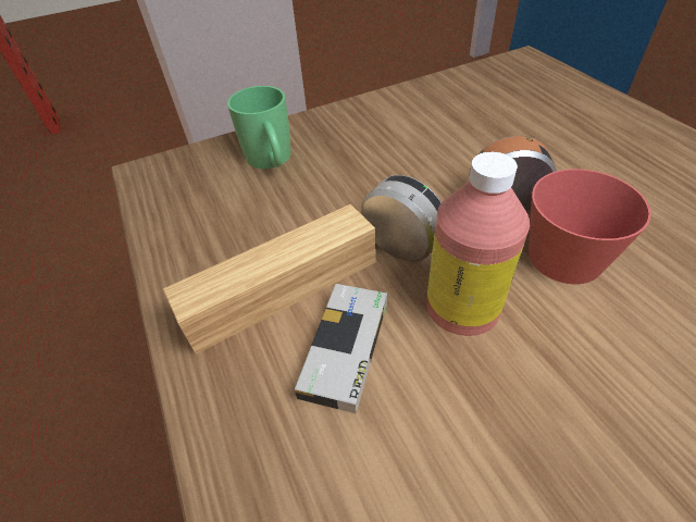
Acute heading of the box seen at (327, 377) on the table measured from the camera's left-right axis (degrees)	74°
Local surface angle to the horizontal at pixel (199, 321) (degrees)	90°
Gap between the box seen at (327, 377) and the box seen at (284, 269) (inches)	0.5 inches
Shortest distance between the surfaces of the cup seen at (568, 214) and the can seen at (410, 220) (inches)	3.0 inches
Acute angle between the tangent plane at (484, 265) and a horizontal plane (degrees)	90°
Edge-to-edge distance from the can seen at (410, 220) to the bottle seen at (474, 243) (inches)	0.5 inches
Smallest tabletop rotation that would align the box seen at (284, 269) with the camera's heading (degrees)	61°
